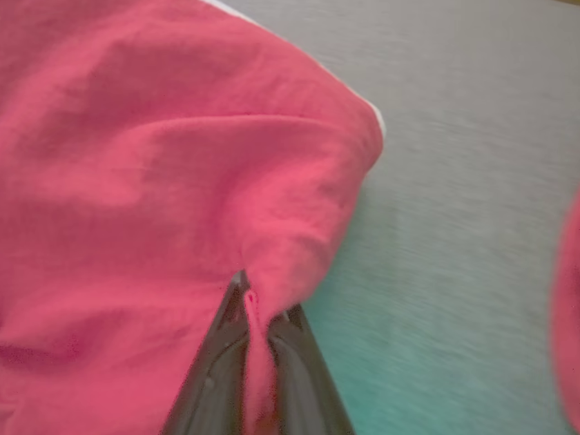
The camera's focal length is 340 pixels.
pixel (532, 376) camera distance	13.1 cm.
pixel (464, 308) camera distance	14.2 cm.
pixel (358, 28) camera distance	24.5 cm.
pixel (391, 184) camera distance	17.0 cm.
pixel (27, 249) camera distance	13.0 cm.
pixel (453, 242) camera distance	15.7 cm.
